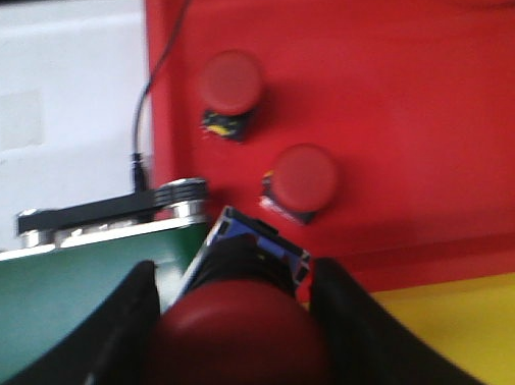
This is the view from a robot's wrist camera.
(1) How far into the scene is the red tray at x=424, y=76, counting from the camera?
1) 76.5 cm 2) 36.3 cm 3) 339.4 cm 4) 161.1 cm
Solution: 2
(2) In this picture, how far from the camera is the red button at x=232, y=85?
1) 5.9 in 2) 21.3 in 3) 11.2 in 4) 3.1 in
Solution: 3
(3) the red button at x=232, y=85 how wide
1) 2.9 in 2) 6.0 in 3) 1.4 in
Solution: 3
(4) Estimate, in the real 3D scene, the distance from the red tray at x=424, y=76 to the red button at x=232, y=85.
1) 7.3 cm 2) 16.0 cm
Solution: 2
